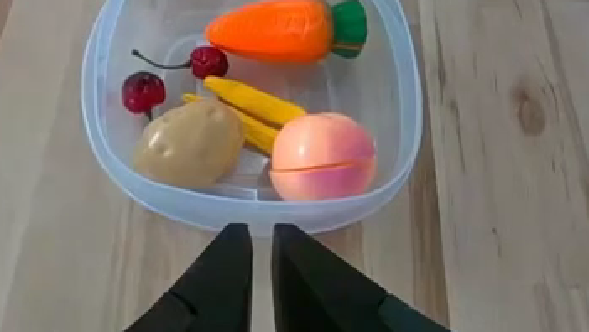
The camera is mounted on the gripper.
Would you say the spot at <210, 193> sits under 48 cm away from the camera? Yes
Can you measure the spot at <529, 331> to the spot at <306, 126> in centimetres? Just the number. 16.0
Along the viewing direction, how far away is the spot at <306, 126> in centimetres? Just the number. 28.1
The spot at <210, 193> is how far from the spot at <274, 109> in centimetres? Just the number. 5.9
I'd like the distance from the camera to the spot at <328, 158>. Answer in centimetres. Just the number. 27.7
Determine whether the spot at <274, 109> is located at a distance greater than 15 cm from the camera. Yes
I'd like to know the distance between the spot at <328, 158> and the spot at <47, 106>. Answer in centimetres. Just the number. 16.4
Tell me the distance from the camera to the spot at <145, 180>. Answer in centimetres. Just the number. 27.2
